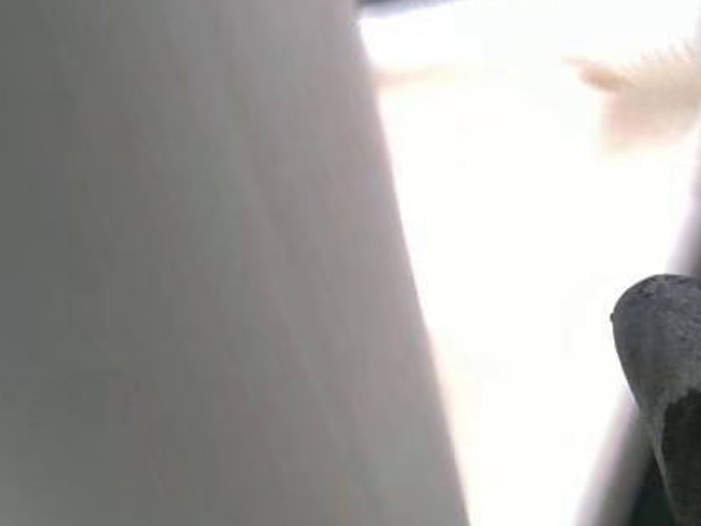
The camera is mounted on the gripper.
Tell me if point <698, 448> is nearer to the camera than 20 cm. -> yes
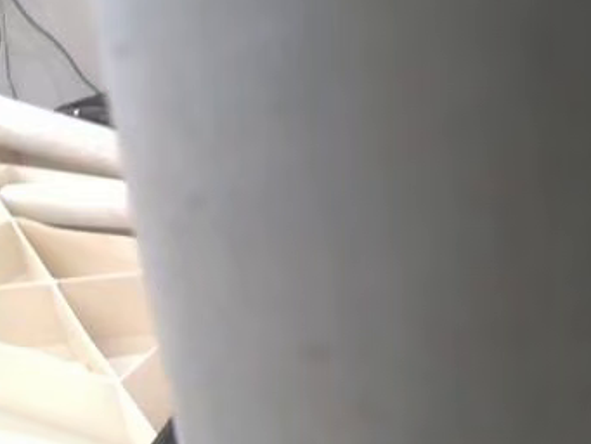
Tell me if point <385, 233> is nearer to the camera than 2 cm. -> no
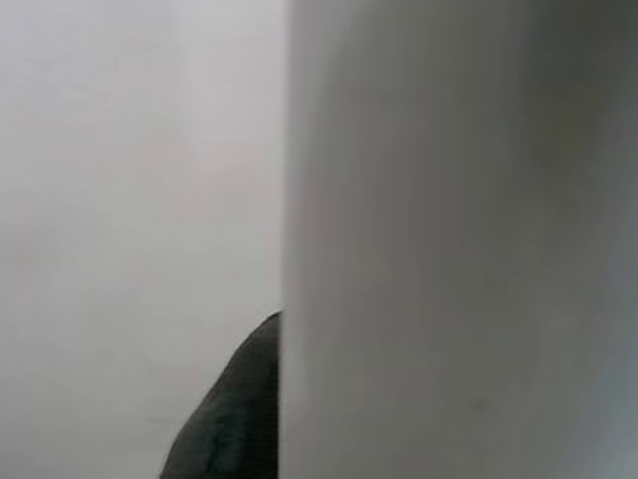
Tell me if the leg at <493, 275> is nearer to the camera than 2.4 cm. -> no
